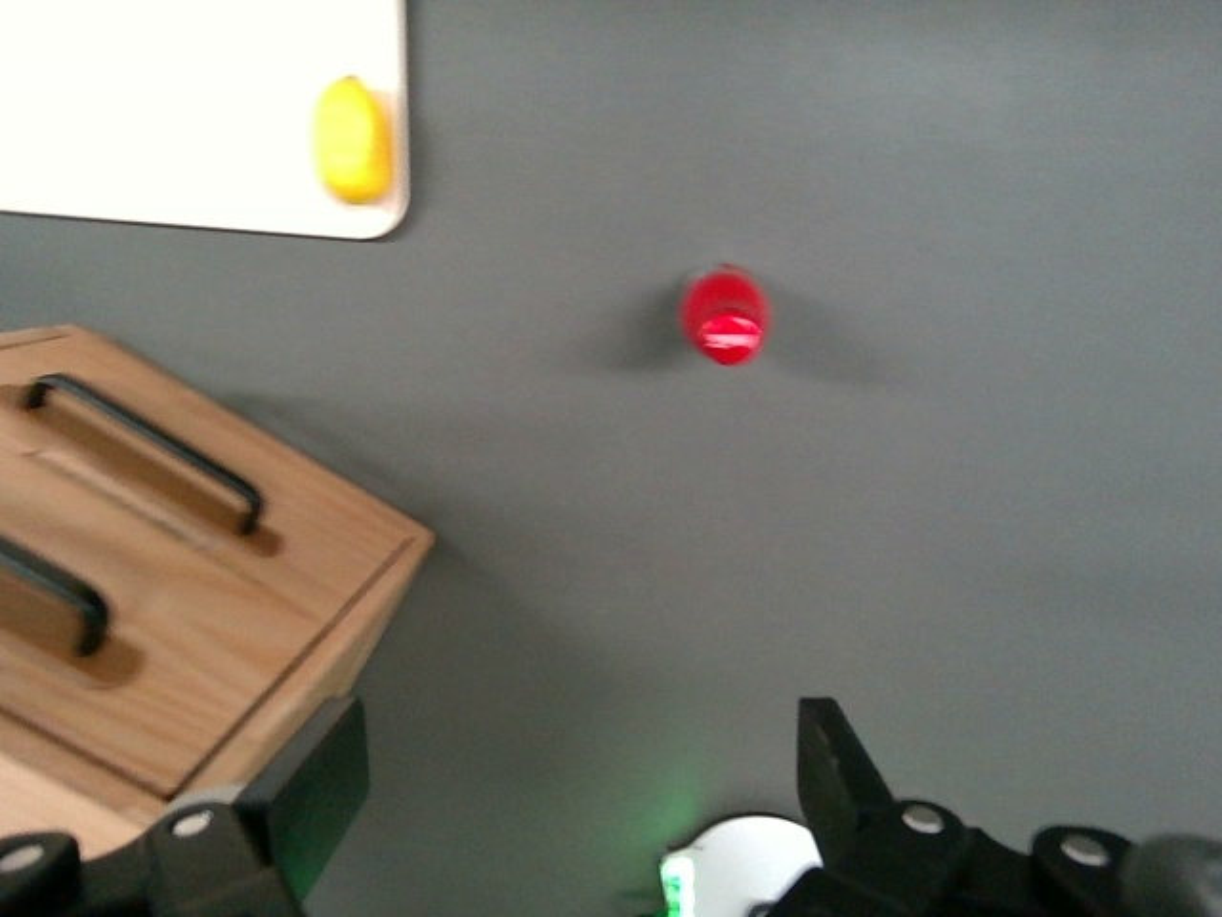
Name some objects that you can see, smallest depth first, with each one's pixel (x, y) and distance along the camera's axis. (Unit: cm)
- red bottle: [724, 314], 37.8 cm
- wooden drawer box: [182, 585], 43.2 cm
- yellow lemon: [352, 130], 48.9 cm
- white tray: [146, 111], 53.7 cm

